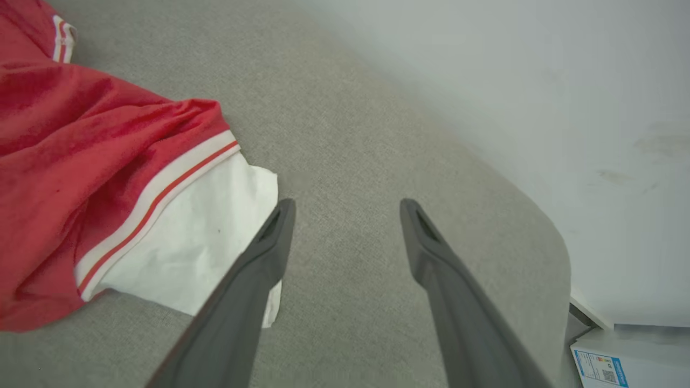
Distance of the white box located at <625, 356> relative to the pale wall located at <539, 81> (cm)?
81.7 centimeters
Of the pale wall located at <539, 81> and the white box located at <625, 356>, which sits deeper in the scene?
The white box
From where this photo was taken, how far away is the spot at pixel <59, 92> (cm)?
16.0 centimeters
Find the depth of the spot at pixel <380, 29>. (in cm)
46.3 centimeters
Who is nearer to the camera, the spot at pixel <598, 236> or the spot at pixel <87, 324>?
The spot at pixel <87, 324>
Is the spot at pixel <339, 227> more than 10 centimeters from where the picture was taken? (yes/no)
Yes
